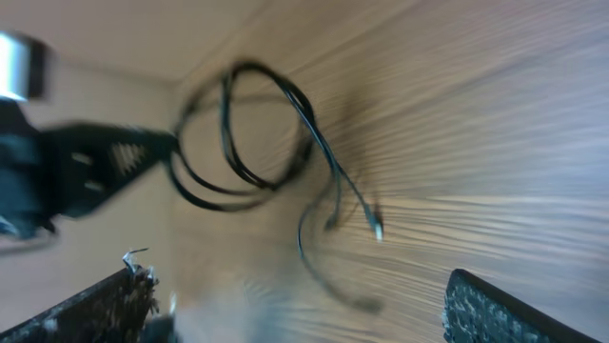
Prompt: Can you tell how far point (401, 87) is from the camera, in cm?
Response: 35.6 cm

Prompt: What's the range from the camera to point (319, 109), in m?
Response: 0.466 m

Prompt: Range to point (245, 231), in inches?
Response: 24.7 in

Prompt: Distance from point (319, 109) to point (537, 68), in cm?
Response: 27.1 cm

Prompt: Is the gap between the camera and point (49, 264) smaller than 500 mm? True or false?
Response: False

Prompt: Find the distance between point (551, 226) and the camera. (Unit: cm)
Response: 24.3 cm

